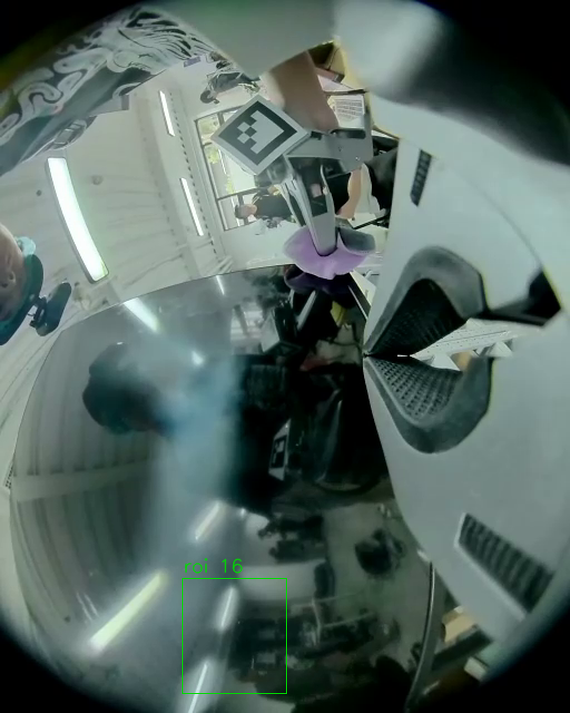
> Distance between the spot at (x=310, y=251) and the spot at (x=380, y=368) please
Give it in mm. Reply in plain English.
I get 182 mm.
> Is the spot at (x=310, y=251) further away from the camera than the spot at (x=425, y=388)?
yes
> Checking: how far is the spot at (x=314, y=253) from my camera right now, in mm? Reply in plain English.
About 200 mm.
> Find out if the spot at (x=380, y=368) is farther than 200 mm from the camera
no
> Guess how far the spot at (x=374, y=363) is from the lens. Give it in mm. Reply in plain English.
I'd say 96 mm.
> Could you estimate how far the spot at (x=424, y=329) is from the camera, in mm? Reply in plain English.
Maybe 75 mm.
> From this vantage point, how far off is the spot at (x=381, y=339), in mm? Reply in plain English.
89 mm.
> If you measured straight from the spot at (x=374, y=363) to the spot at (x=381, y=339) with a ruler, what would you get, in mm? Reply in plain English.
It comes to 16 mm.
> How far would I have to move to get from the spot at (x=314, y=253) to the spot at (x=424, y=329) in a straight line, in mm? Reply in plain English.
Just about 178 mm.
